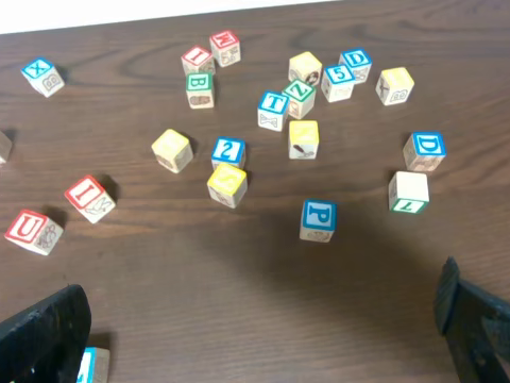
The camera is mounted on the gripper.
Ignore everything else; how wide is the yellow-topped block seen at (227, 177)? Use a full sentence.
The true width of the yellow-topped block seen at (227, 177) is 1.2 in.
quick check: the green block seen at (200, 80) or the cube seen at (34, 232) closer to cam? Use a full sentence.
From the camera's viewpoint, the closer of the green block seen at (200, 80) and the cube seen at (34, 232) is the cube.
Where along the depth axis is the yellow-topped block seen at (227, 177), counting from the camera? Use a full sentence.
Judging by eye, the yellow-topped block seen at (227, 177) is 13.5 in from the camera.
